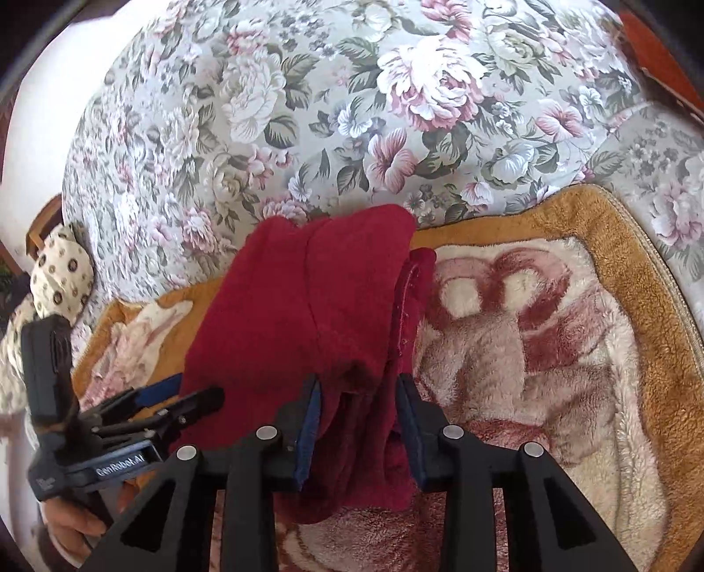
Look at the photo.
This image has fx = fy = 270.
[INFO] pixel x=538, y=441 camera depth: 11.6 cm.
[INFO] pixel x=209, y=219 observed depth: 34.3 cm.
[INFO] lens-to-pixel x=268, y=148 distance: 27.9 cm.
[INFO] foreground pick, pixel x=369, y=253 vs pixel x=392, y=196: Pixel x=369, y=253.
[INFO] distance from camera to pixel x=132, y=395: 17.0 cm.
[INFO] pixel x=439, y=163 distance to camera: 24.1 cm.
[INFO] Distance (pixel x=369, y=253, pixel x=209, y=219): 29.8 cm.
